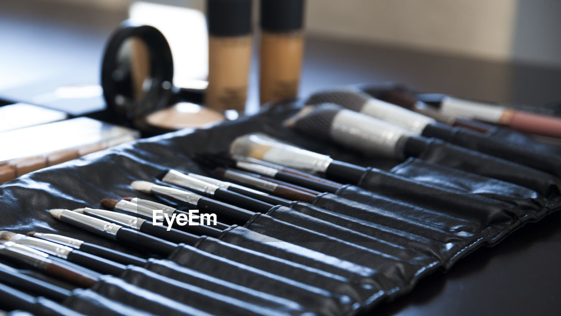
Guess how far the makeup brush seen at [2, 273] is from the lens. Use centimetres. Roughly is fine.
It's roughly 54 cm from the lens.
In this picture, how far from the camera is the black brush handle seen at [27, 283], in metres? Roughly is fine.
Maybe 0.53 m.
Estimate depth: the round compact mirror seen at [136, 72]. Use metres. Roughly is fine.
Somewhere near 0.88 m.
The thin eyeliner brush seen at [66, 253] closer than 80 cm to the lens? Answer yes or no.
Yes.
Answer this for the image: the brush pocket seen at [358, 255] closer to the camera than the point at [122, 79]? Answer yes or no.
Yes.
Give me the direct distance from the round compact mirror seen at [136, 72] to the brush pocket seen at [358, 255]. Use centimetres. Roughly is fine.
approx 36 cm
